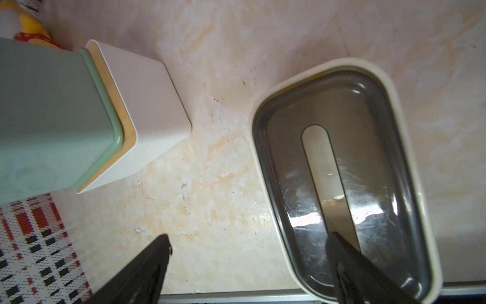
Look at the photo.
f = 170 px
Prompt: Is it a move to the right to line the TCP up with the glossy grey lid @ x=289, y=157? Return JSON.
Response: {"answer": true}

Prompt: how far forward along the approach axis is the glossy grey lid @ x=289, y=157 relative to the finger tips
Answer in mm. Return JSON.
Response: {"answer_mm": 77}

